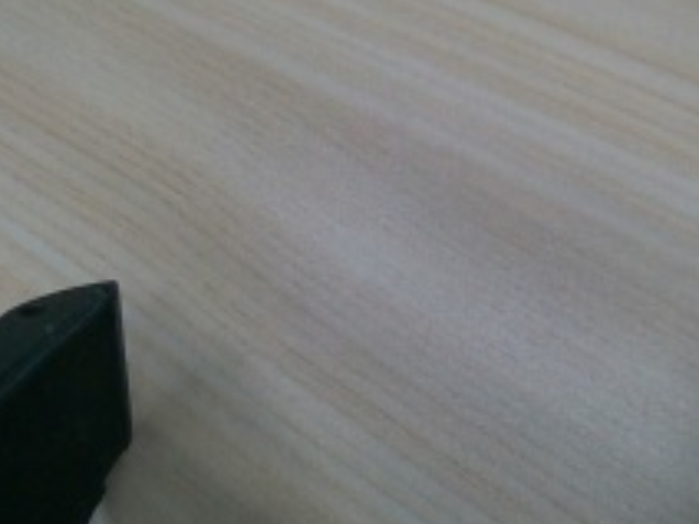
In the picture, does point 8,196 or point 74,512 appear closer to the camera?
point 74,512

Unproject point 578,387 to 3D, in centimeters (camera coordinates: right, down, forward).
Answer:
(3.3, 1.8, 10.0)

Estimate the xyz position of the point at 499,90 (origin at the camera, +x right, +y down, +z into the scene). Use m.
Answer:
(0.027, -0.030, 0.124)

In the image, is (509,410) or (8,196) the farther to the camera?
(8,196)

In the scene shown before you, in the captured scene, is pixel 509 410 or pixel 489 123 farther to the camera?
pixel 489 123

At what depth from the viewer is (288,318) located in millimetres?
108

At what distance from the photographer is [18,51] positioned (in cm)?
13.4

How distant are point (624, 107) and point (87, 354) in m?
0.095

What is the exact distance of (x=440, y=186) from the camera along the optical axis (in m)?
0.116

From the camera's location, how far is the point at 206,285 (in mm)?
111

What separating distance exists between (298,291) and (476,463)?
36 mm

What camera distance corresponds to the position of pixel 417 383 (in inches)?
4.02

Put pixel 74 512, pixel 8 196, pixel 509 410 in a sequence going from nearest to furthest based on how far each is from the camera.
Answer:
pixel 74 512 < pixel 509 410 < pixel 8 196

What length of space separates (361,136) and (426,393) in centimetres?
4.5

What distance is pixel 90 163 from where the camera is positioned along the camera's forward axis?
122 millimetres

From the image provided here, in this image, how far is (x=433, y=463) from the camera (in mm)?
97

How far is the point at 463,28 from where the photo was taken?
131mm

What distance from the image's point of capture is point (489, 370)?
102 millimetres

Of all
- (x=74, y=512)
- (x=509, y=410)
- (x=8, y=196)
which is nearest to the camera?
(x=74, y=512)

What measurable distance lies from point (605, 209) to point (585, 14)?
0.042 metres

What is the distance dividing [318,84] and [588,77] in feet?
0.157

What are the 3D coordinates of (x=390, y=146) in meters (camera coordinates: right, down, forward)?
(0.007, -0.019, 0.120)
